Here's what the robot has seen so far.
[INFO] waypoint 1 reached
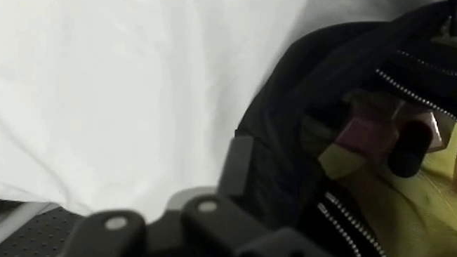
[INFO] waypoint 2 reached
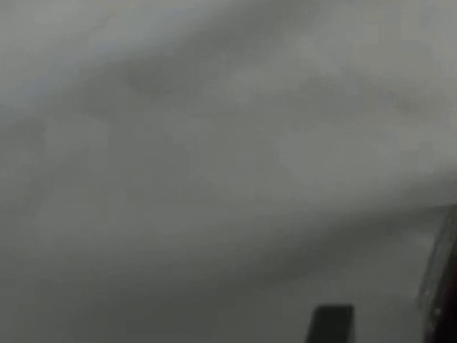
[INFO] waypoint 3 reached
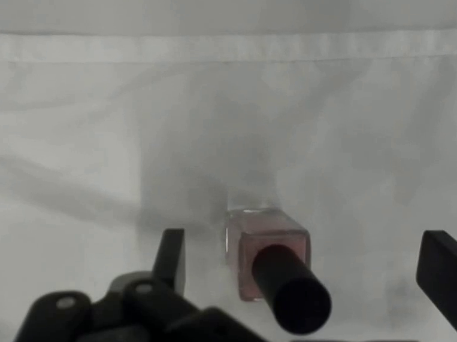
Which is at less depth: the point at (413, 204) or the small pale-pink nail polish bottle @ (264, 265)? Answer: It looks like the small pale-pink nail polish bottle @ (264, 265) is nearer.
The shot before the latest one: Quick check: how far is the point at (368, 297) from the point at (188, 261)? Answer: Around 4.4 cm, point to point.
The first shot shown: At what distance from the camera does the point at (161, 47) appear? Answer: Somewhere near 37.3 cm.
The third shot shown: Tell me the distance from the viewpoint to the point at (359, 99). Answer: It's 20.1 cm away.
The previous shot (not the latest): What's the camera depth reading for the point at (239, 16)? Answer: 20.1 cm from the camera.
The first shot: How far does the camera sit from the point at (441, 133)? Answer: Around 29.9 cm.
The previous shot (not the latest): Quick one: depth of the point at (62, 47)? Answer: I'd say 21.0 cm.
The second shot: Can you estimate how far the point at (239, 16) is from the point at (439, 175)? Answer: My estimate is 5.9 cm.
